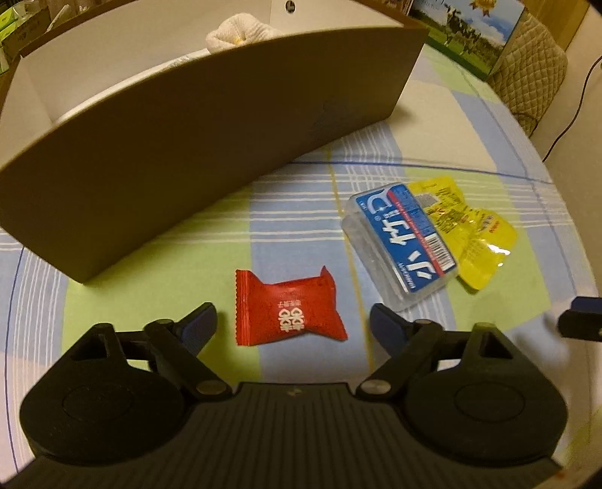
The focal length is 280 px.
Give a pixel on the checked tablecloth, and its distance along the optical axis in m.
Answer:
(211,240), 0.193 m

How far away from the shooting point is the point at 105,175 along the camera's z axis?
0.377 ft

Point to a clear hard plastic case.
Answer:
(402, 242)

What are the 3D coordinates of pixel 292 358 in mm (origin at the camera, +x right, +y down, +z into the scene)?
(-1, 74, 161)

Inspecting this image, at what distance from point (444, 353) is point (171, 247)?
17.8 cm

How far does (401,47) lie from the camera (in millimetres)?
180

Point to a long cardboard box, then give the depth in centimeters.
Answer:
[211,150], 15.8 centimeters

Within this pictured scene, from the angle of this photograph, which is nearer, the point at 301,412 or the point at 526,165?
the point at 301,412

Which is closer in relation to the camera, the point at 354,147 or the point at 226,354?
the point at 226,354

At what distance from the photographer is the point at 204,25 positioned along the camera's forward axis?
0.27 metres

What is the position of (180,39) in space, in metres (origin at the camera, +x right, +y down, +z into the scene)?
(-0.147, -0.256, 0.272)

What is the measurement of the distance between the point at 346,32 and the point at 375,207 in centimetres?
11.9

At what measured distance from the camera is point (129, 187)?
13.4 cm

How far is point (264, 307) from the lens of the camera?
160 millimetres

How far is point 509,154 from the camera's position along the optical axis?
29.7 cm

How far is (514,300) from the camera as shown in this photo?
19.6 centimetres

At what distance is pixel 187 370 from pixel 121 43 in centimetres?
35.2

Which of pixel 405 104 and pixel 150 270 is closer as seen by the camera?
pixel 150 270

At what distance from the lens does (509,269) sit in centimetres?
21.1

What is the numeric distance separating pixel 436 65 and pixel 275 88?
41.4cm

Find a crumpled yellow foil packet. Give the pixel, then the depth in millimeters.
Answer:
(478,233), 194 millimeters
